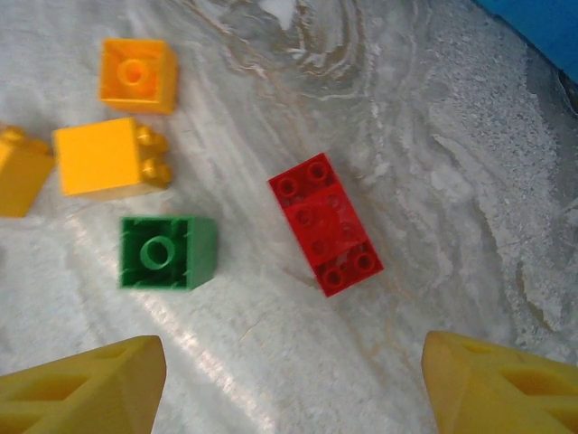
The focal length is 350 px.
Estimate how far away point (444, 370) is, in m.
0.081
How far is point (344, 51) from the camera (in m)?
0.191
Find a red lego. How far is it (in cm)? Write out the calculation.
Location: (321, 217)
Edge pixels: (295, 166), (354, 282)
Size in the image = √((354 − 295)² + (282 − 166)²) = 130 px
Actual size ≈ 6.2 cm
Distance = focal length × actual size / size in the image = 350 × 6.2 / 130 = 16.7 cm
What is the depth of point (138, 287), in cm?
15.0
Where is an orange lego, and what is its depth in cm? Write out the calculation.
Location: (139, 68)
Edge pixels: (136, 112), (141, 40)
Size in the image = √((141 − 136)² + (112 − 40)²) = 72 px
Actual size ≈ 3.5 cm
Distance = focal length × actual size / size in the image = 350 × 3.5 / 72 = 17.0 cm
